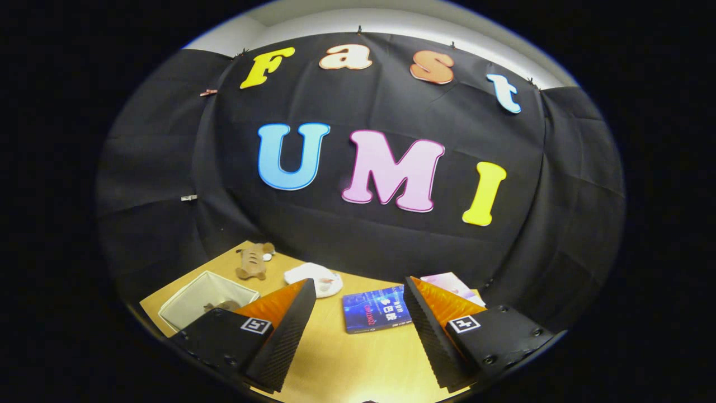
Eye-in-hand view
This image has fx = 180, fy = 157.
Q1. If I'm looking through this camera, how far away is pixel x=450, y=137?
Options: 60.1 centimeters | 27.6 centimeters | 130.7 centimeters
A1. 60.1 centimeters

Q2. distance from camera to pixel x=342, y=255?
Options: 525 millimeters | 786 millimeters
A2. 786 millimeters

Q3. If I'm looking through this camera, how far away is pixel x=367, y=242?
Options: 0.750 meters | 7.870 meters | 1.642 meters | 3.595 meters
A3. 0.750 meters

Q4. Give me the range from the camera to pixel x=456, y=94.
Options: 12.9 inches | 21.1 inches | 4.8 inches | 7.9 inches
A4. 21.1 inches

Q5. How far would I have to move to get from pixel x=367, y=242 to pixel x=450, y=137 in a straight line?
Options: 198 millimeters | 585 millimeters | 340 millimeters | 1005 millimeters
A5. 585 millimeters

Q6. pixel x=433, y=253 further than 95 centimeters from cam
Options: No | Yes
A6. No

